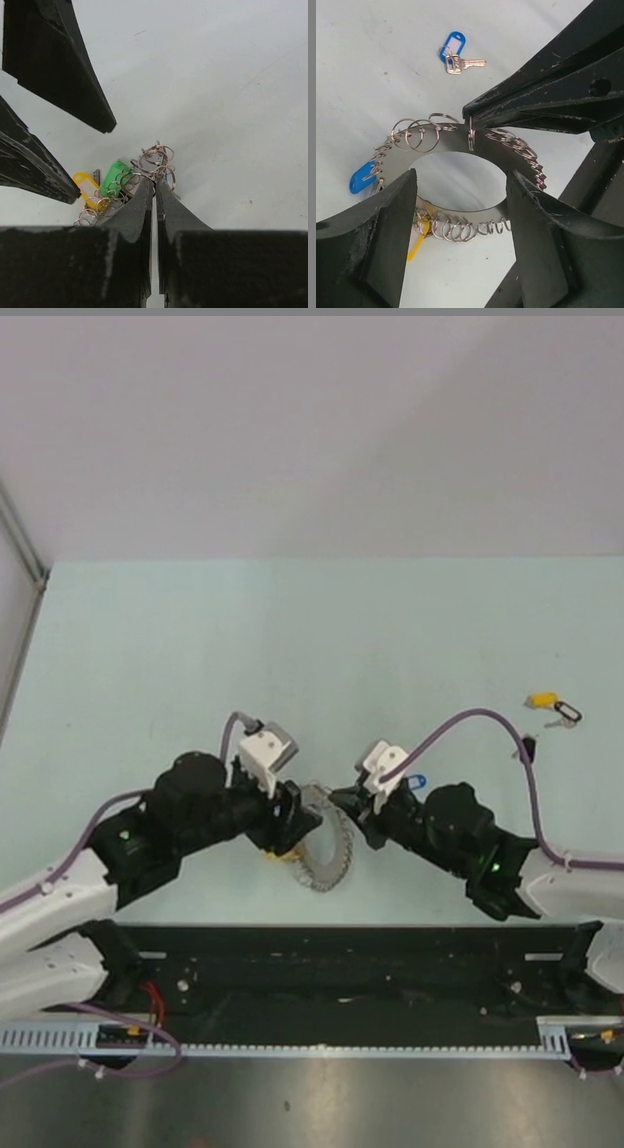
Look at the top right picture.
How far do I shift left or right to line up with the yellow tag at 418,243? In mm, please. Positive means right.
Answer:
-44
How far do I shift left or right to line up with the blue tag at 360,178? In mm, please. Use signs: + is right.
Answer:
-99
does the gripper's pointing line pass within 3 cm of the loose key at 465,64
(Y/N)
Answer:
N
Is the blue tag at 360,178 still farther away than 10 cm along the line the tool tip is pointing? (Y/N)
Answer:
N
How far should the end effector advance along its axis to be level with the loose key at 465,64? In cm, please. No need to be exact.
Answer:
21
